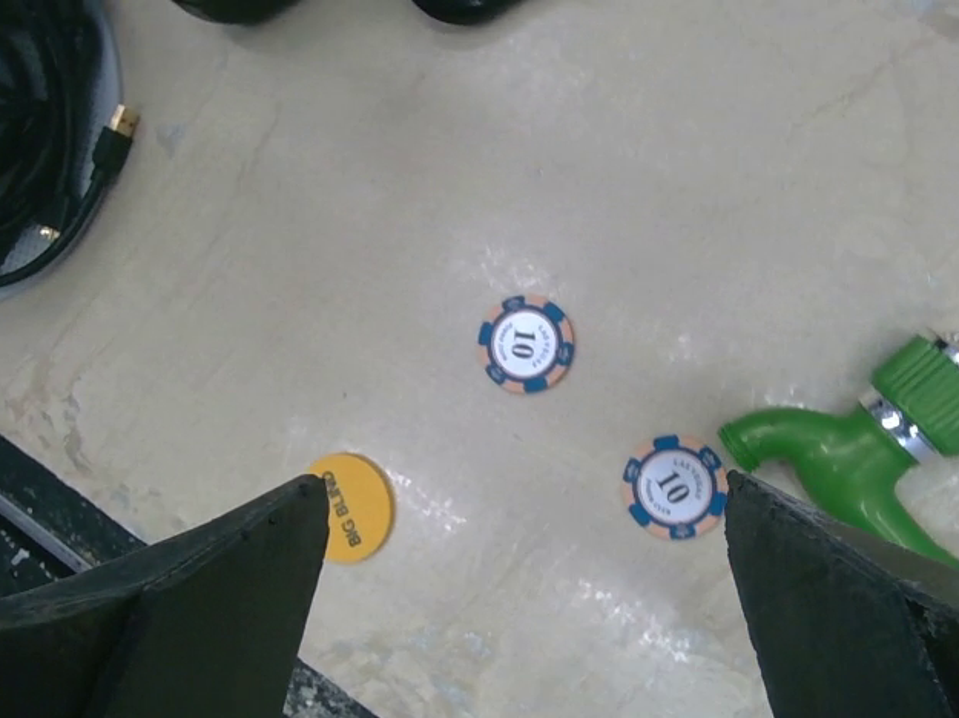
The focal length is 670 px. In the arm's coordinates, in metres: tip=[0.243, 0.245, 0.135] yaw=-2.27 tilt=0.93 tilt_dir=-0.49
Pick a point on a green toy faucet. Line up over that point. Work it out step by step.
Green toy faucet: at (936, 402)
Spot straight below the gripper: (608, 469)
Offset right in the picture ≈ 0.109 m
Offset up in the picture ≈ 0.023 m
Picture right, in the arm's axes = (cos(yaw), sin(yaw)) = (cos(-2.27), sin(-2.27)) = (-0.644, -0.765)
Picture up, in the arm's axes = (-sin(yaw), cos(yaw)) = (0.765, -0.644)
Move = offset right · picture right + offset up · picture up = 0.109 · (-0.644, -0.765) + 0.023 · (0.765, -0.644) = (-0.053, -0.098) m
Goal = tip + move = (0.243, 0.245) + (-0.053, -0.098) = (0.190, 0.147) m
Distance to move = √((-0.053)² + (-0.098)²) = 0.111 m
Lined up before the move (within 0.02 m)? 0.111 ≥ 0.02, so no
